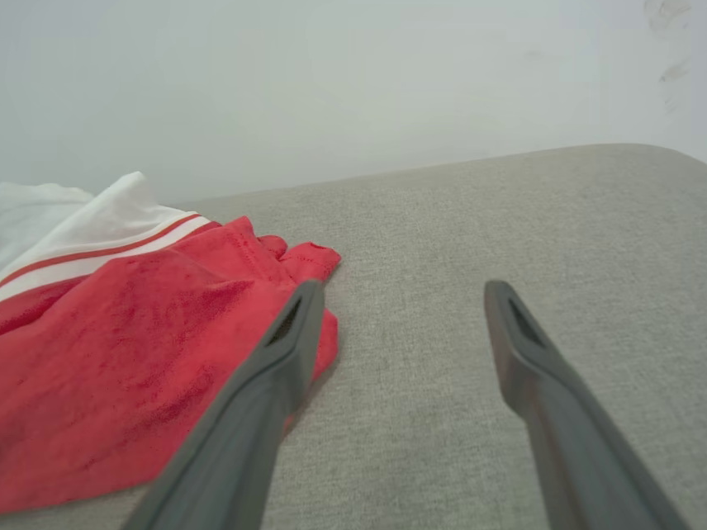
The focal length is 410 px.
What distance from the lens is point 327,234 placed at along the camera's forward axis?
32.5cm

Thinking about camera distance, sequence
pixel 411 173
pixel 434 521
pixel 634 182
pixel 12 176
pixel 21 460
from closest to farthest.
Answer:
pixel 434 521, pixel 21 460, pixel 634 182, pixel 411 173, pixel 12 176

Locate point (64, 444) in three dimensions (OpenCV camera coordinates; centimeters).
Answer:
(-11.8, 7.4, 17.3)

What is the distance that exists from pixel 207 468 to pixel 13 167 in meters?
0.740

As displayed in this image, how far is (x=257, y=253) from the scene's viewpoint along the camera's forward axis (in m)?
0.260

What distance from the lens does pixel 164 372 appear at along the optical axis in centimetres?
18.5

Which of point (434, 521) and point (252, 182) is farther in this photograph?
point (252, 182)

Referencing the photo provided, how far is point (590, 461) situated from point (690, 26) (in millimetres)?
678

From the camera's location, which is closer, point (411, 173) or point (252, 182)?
point (411, 173)

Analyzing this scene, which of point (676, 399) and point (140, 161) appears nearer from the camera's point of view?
point (676, 399)

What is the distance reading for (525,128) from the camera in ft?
1.829

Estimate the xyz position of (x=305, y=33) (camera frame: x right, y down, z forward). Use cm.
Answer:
(-5.9, -28.5, 50.4)

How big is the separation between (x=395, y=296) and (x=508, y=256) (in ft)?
0.274

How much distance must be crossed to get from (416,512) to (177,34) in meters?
0.572

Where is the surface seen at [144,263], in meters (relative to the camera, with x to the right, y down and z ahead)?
(-0.099, -0.001, 0.203)

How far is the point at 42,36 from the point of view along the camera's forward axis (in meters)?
0.517

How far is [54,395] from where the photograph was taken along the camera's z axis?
0.567ft

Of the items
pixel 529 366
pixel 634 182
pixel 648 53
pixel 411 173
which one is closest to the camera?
pixel 529 366

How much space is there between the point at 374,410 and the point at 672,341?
15.7 centimetres

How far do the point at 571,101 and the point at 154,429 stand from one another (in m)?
0.608

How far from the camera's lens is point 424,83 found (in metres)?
0.530

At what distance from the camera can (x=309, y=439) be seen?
18.4 cm

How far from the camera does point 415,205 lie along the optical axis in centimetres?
34.2
